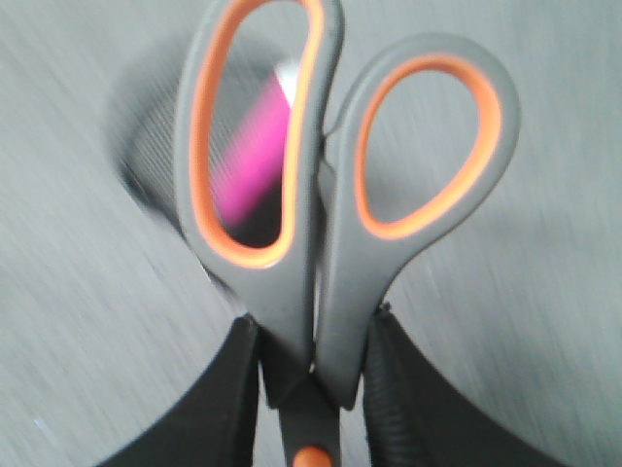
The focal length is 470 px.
In the comparison between the surface at [44, 159] and the scissors at [321, 223], the closer to the camera is the scissors at [321, 223].
Checking the surface at [383, 86] against the surface at [154, 25], the farther from the camera turns out to be the surface at [154, 25].
Looking through the camera, the surface at [519, 408] is about twenty-three centimetres away.
Relative to the camera, the surface at [311, 312] sits at a depth of twelve centimetres.
In camera coordinates, the surface at [19, 33] has a depth of forty-one centimetres.
The range from the camera to the surface at [101, 197] is thirty-two centimetres.
The scissors at [321, 223] lies at a distance from the surface at [19, 33] of about forty-one centimetres.
